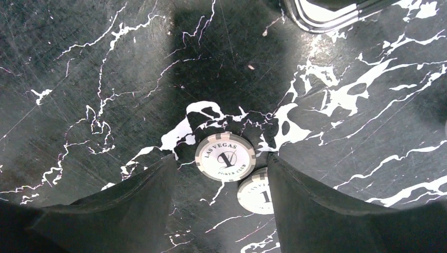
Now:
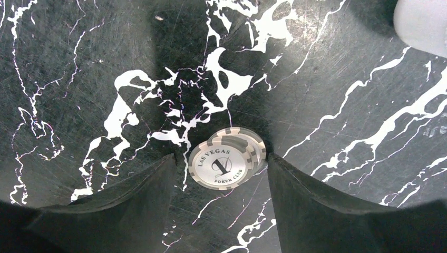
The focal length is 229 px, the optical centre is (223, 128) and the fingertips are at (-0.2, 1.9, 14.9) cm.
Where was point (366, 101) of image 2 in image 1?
[395, 171]
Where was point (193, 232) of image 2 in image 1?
[203, 239]
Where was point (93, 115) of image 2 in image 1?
[154, 127]
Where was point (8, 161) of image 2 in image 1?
[55, 146]
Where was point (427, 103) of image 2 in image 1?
[442, 183]
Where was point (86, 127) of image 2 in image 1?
[143, 135]
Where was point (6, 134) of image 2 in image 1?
[64, 123]
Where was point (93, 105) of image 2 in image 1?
[158, 120]
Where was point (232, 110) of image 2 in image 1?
[281, 153]
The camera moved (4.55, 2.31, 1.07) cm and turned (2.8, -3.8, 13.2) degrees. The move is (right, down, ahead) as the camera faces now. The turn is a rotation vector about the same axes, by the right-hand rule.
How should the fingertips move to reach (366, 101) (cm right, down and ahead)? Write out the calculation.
Same point in image 1: (395, 171)
Lens distortion: small
Without the rotation = (395, 171) rotated by (-2.8, 3.8, -13.2) degrees = (428, 140)
Disparity in x = 428 - 366 = 62 px
Pixels from centre = 428 - 223 = 205 px
Depth = (focal length * move right - pixels from centre * move ahead) / disparity = (229 * 4.55 - 205 * 1.07) / 62 = (1041.95 - 219.35) / 62 = 822.6 / 62 = 13.3 cm
Right of the camera = (x - centre x) * depth / focal length = (366 - 223) * 13.3 / 229 = 8.3 cm
Down from the camera = (y - centre y) * depth / focal length = (101 - 128) * 13.3 / 229 = -1.6 cm
From the fingertips = (right, down, depth) - fingertips = (8.3, -1.6, 13.3) - (-0.2, 1.9, 14.9) = (8.5, -3.5, -1.6) cm
Is that point where the fingertips would close? no
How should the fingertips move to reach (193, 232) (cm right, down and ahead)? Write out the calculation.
Same point in image 1: (203, 239)
Lens distortion: small
Without the rotation = (203, 239) rotated by (-2.8, 3.8, -13.2) degrees = (246, 253)
Disparity in x = 246 - 193 = 53 px
Pixels from centre = 246 - 223 = 23 px
Depth = (focal length * move right - pixels from centre * move ahead) / disparity = (229 * 4.55 - 23 * 1.07) / 53 = (1041.95 - 24.61) / 53 = 1017.34 / 53 = 19.2 cm
Right of the camera = (x - centre x) * depth / focal length = (193 - 223) * 19.2 / 229 = -2.5 cm
Down from the camera = (y - centre y) * depth / focal length = (232 - 128) * 19.2 / 229 = 8.7 cm
From the fingertips = (right, down, depth) - fingertips = (-2.5, 8.7, 19.2) - (-0.2, 1.9, 14.9) = (-2.3, 6.8, 4.3) cm
Is that point where the fingertips would close? no
